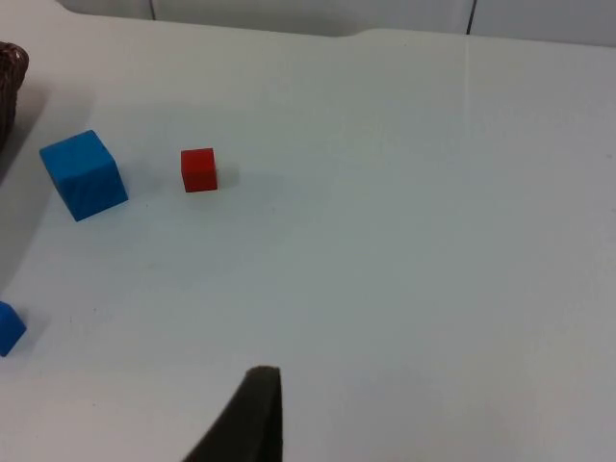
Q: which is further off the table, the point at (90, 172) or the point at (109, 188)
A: the point at (90, 172)
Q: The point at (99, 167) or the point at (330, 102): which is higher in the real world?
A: the point at (99, 167)
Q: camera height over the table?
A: approx. 39 cm
